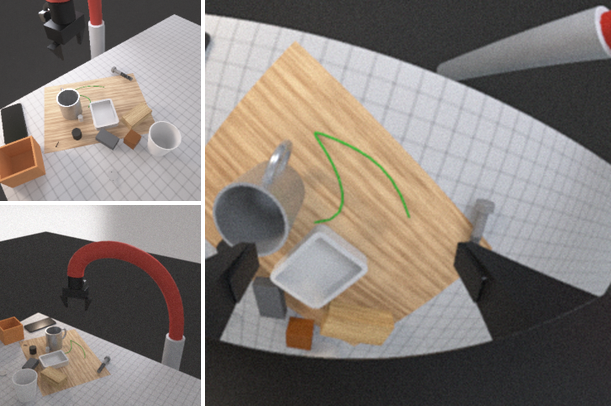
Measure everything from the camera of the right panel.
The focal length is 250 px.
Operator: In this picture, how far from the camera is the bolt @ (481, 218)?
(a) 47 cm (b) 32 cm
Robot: b
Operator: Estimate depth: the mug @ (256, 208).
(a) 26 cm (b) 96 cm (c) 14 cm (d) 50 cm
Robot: a
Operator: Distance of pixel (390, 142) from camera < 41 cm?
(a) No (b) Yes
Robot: b
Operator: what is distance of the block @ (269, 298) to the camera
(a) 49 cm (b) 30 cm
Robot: b
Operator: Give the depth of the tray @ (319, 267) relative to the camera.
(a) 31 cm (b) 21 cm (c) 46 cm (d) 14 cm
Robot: a
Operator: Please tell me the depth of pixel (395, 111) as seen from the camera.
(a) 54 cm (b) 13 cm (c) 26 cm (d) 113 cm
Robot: c
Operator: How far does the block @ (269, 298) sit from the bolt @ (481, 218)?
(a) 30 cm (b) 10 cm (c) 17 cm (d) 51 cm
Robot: a
